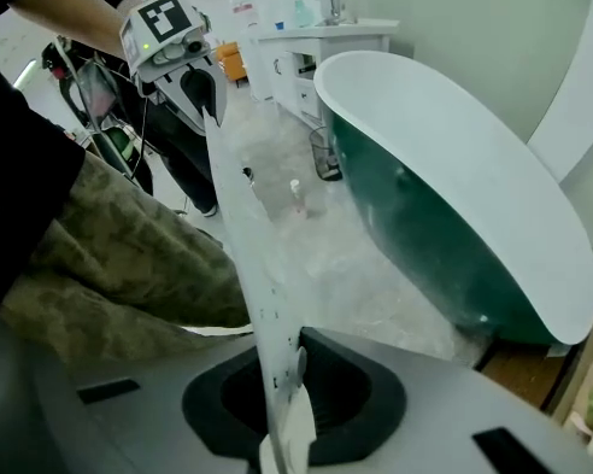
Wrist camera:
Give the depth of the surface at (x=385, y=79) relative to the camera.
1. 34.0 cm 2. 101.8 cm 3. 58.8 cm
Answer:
3.
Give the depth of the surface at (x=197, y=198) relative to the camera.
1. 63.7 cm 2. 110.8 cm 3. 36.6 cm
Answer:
2.
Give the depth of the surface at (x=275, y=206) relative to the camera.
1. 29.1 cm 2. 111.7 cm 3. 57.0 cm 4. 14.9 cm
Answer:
2.
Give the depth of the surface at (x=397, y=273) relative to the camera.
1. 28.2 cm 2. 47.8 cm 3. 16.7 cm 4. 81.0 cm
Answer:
4.
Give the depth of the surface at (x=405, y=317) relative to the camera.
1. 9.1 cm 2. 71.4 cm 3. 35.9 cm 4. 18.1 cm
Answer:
2.
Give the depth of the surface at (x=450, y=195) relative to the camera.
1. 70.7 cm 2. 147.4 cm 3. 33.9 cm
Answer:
3.
